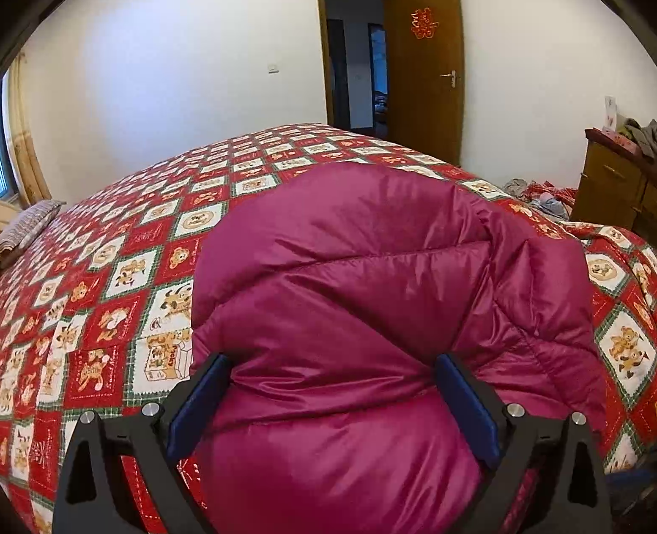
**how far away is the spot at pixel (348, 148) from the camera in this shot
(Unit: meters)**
0.617 m

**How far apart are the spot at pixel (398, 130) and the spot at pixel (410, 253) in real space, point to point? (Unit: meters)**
2.827 m

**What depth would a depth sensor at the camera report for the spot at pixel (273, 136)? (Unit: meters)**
0.903 m

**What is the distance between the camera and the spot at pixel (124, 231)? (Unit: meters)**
0.382 m

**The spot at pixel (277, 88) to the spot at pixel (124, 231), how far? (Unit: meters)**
1.960 m

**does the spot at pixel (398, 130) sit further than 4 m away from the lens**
nope

